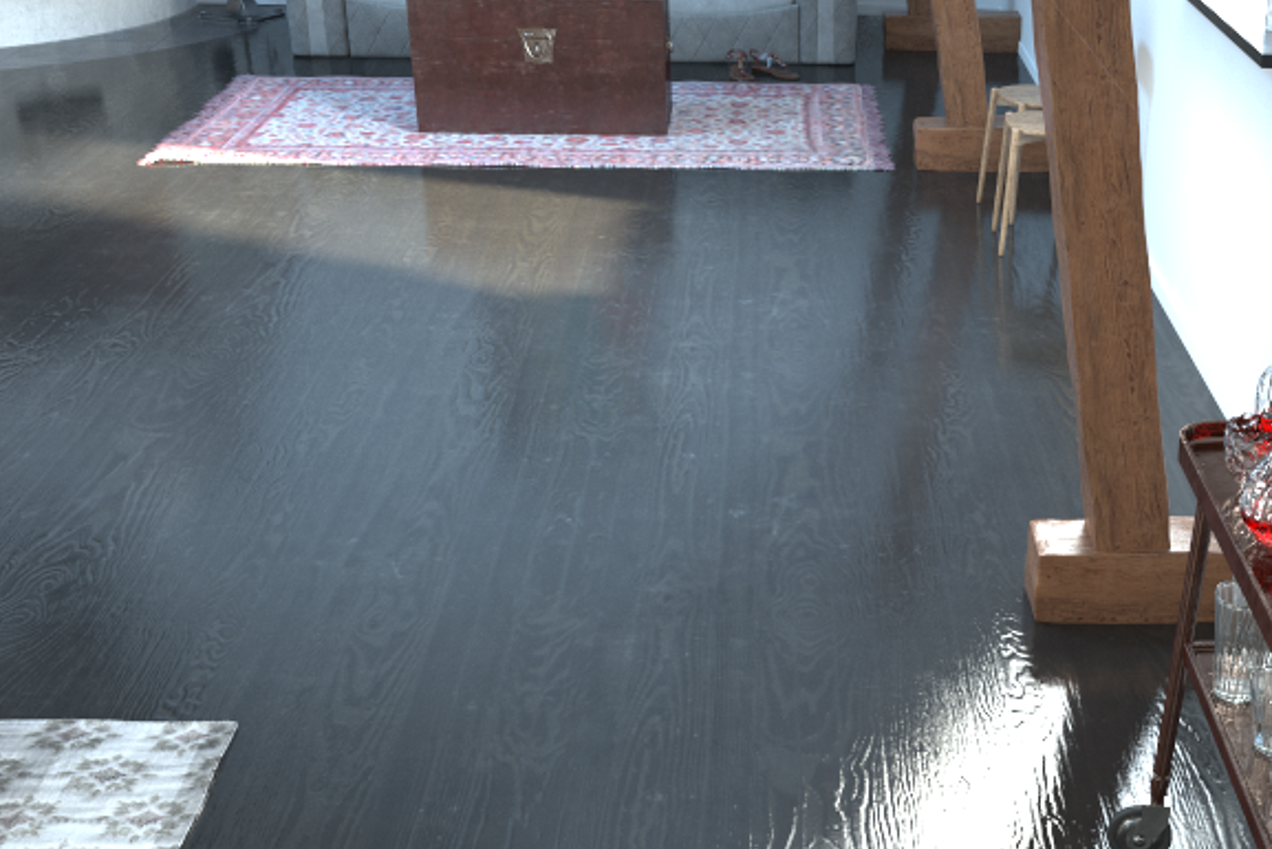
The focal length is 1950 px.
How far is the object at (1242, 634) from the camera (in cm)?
271.5
